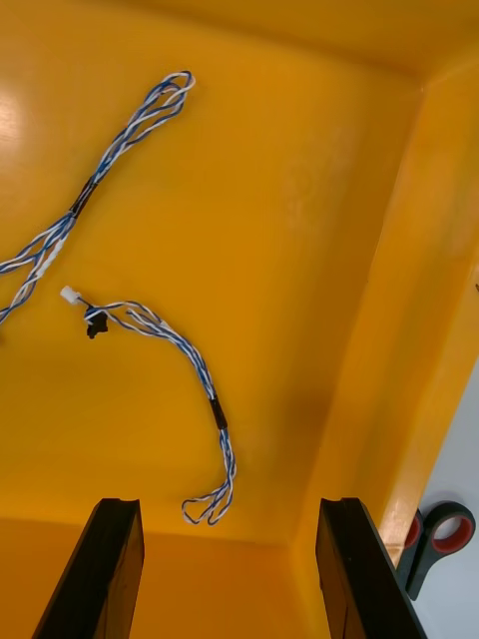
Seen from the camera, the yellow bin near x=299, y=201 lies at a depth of 18.6 cm.
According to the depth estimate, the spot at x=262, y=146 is 17.8 cm from the camera.
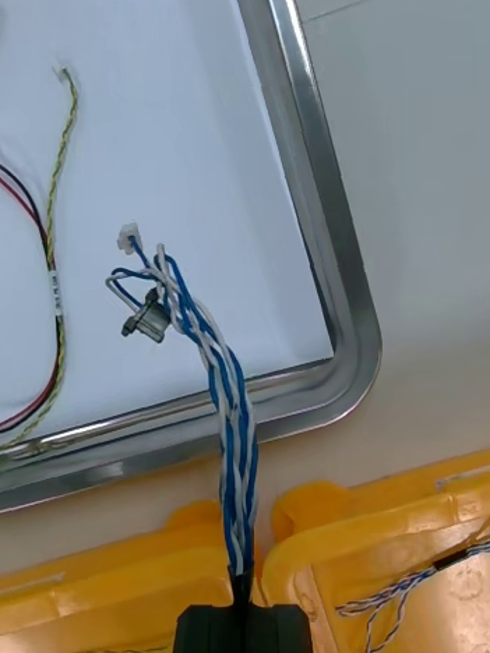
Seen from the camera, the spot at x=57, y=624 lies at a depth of 32.0 cm.
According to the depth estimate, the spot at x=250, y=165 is 28.0 cm from the camera.
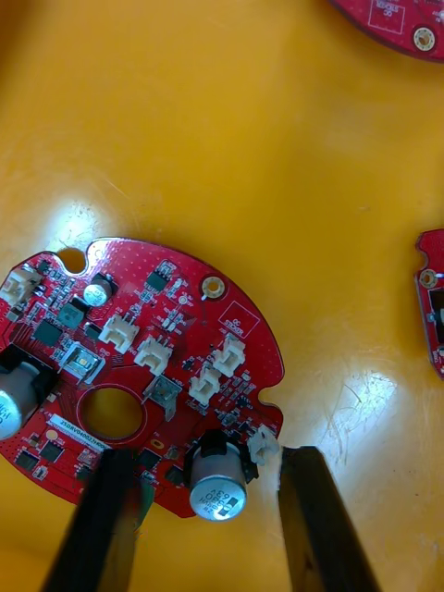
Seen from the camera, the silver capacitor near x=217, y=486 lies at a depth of 9.6 cm.
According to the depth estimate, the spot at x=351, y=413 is 12.6 cm from the camera.
